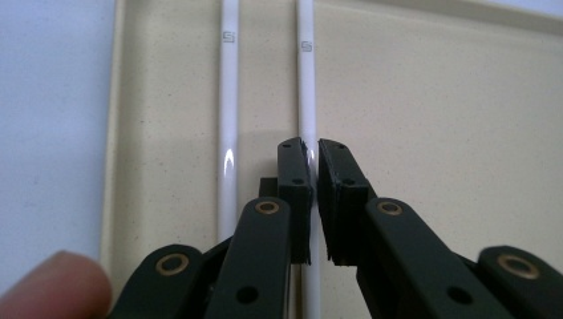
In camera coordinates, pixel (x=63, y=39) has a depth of 10.5 centimeters.
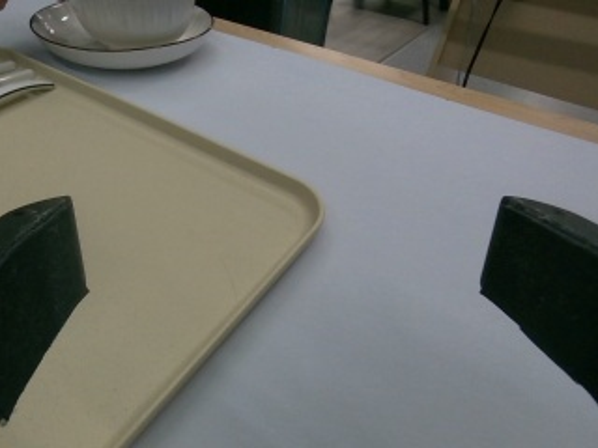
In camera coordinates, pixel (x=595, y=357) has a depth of 7.2 centimeters.
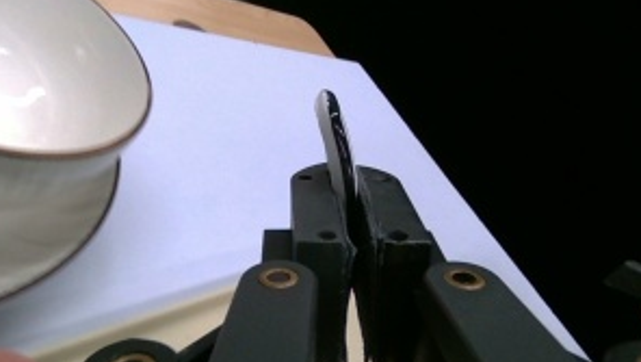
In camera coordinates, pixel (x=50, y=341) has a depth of 17.5 centimeters.
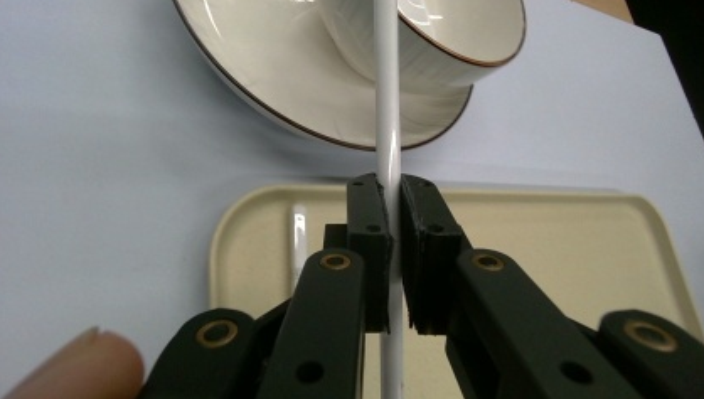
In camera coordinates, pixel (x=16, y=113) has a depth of 14.2 centimeters.
